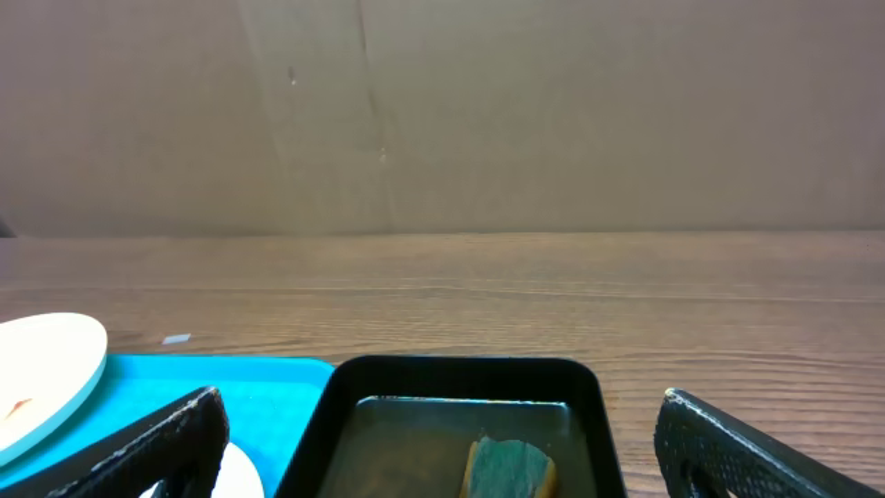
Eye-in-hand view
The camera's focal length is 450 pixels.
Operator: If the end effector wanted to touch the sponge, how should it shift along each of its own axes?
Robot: Go 41 mm right, 149 mm down and 106 mm forward.
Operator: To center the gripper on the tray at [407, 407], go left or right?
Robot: My answer: left.
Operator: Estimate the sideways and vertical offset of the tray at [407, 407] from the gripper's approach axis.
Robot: Aligning the claw with the tray at [407, 407] in the gripper's own frame takes 25 mm left and 179 mm down.
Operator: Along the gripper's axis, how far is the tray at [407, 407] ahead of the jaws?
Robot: Close to 186 mm.
